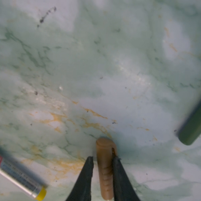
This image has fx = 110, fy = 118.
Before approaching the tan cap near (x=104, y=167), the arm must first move 3 millimetres right and 1 millimetre down.
